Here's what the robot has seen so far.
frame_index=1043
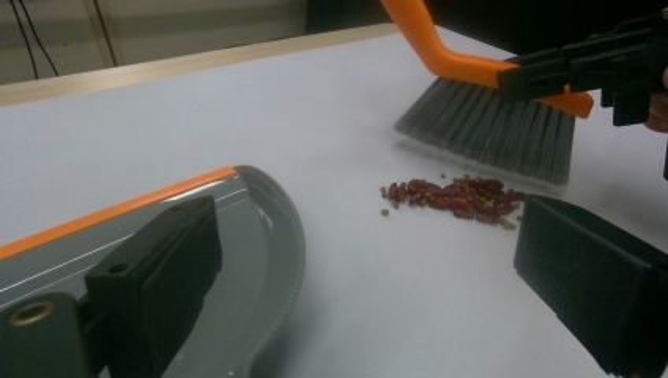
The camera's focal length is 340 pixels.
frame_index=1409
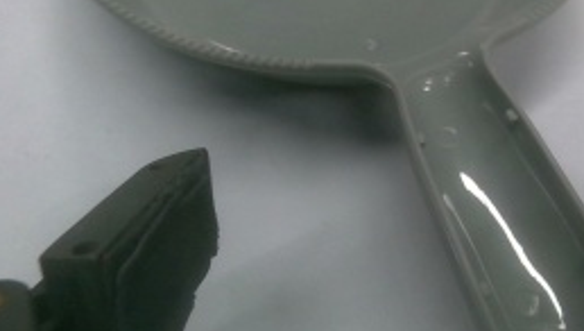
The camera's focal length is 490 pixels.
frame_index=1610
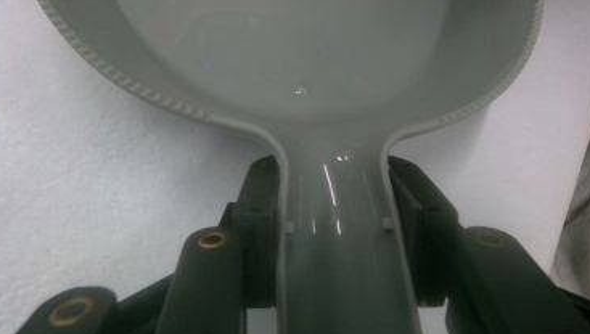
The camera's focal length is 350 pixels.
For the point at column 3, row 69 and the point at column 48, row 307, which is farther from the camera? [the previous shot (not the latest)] The point at column 3, row 69, I'd say.
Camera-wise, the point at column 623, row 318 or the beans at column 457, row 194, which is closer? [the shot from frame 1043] Looks like the point at column 623, row 318.
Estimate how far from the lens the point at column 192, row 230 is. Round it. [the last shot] Maybe 11 centimeters.
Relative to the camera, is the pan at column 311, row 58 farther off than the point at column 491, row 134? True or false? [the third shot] False.
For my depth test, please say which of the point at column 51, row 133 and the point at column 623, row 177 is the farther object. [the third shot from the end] It would be the point at column 623, row 177.
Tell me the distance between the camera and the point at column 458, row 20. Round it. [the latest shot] The point at column 458, row 20 sits about 14 centimeters away.
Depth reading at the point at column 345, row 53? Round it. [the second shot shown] Roughly 16 centimeters from the viewpoint.
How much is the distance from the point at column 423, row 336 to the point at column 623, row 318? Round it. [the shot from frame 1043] Just about 13 centimeters.
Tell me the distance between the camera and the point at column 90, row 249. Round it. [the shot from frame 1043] Somewhere near 19 centimeters.
